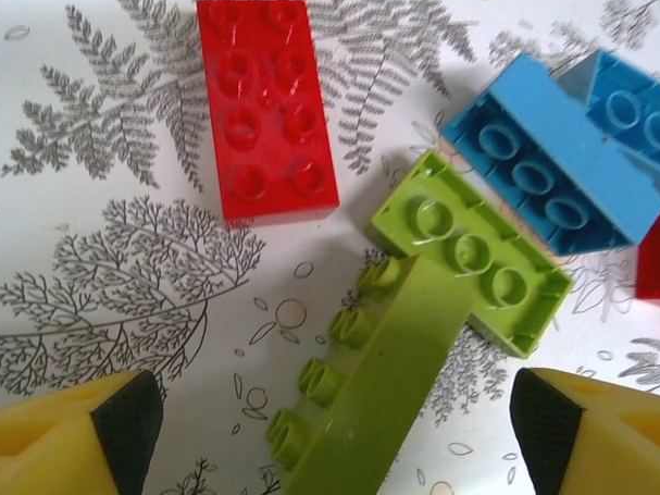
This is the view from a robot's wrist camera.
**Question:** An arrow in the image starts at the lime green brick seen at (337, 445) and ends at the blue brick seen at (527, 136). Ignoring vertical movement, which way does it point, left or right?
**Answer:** right

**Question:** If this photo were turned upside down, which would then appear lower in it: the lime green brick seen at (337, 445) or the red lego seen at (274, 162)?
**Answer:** the red lego

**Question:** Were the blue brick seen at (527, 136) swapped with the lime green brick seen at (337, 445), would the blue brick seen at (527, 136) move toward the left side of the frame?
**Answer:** yes

